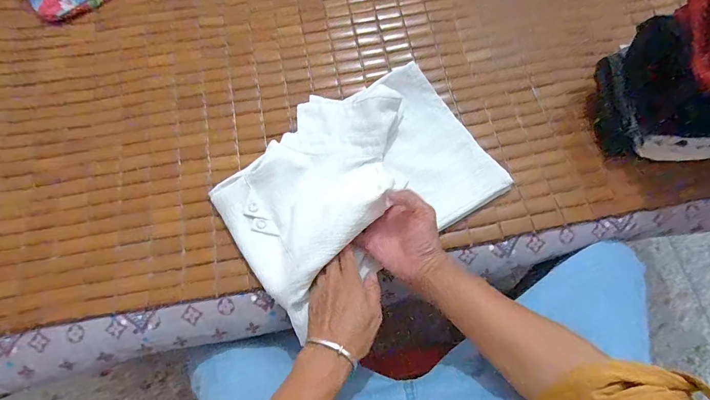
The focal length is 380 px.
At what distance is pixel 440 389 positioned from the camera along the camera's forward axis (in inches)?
15.30

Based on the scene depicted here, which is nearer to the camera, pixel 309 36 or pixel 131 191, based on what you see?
pixel 131 191

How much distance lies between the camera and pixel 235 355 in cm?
49.2

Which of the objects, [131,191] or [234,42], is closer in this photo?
[131,191]

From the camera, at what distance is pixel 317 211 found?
48.9 cm

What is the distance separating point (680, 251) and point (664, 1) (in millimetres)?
652

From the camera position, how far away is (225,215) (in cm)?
49.6

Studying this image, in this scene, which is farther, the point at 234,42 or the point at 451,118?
the point at 234,42

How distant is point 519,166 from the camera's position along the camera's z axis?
21.35 inches

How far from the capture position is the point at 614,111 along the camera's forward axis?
0.526 meters

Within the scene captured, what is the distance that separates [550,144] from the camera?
545 millimetres

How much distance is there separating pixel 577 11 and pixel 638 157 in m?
0.281

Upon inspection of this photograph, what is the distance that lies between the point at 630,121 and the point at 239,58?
57.2 cm

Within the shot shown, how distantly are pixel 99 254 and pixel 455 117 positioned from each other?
526 mm

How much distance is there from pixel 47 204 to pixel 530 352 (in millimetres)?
617

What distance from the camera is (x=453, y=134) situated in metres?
0.540

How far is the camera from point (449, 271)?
1.302 ft

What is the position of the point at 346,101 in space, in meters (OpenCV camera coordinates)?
(-0.012, -0.143, 0.552)

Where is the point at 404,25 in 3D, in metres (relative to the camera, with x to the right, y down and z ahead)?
(0.083, -0.290, 0.631)

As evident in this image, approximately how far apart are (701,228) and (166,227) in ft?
2.395

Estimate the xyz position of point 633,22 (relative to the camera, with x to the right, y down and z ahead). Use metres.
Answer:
(0.449, -0.286, 0.612)
